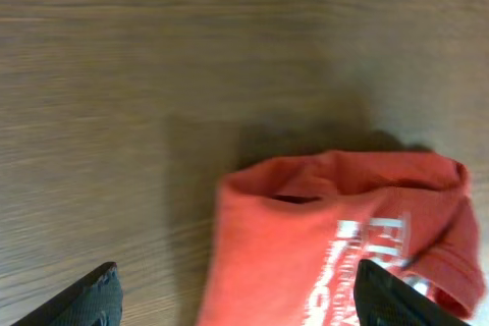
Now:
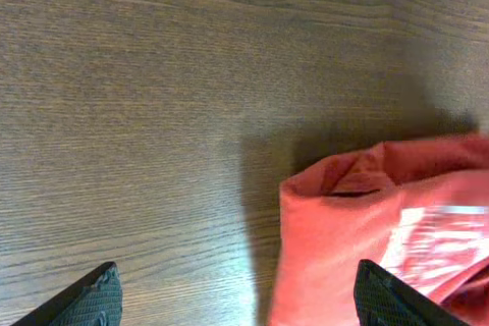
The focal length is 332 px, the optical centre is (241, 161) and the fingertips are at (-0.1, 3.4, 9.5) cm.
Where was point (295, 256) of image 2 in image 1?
[230, 258]
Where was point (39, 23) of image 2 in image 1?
out of view
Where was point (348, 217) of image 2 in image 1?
[287, 223]
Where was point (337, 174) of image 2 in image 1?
[282, 177]
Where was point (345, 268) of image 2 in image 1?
[281, 277]
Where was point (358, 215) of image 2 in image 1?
[297, 221]
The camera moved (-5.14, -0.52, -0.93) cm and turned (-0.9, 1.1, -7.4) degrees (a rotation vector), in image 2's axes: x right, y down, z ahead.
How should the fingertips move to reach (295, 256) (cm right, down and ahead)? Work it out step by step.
In image 1: (230, 258)
Lens distortion: small
Without the rotation = (230, 258) rotated by (0.9, -1.1, 7.4) degrees = (212, 250)
Shift in x = 212 - 295 = -83 px
Pixels from centre = 212 - 241 = -29 px
Depth = (focal length * move right - pixels from centre * move ahead) / shift = (332 * (-5.14) - (-29) * (-0.93)) / (-83) = (-1706.48 - 26.97) / (-83) = -1733.45 / (-83) = 20.9 cm
Right of the camera = (x - centre x) * depth / focal length = (295 - 241) * 20.9 / 332 = 3.4 cm
Down from the camera = (y - centre y) * depth / focal length = (256 - 161) * 20.9 / 332 = 6.0 cm
Offset = (right, down, depth) - fingertips = (3.4, 6.0, 20.9) - (-0.1, 3.4, 9.5) = (3.5, 2.6, 11.4) cm
Between the fingers? no
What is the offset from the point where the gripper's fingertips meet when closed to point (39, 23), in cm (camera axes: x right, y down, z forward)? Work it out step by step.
In image 1: out of view, so can't triangulate
Depth by eye ~ 16.4 cm
Right of the camera = (x - centre x) * depth / focal length = (39 - 241) * 16.4 / 332 = -10.0 cm
Down from the camera = (y - centre y) * depth / focal length = (23 - 161) * 16.4 / 332 = -6.8 cm
Offset = (right, down, depth) - fingertips = (-10.0, -6.8, 16.4) - (-0.1, 3.4, 9.5) = (-9.9, -10.2, 6.9) cm
Between the fingers? no
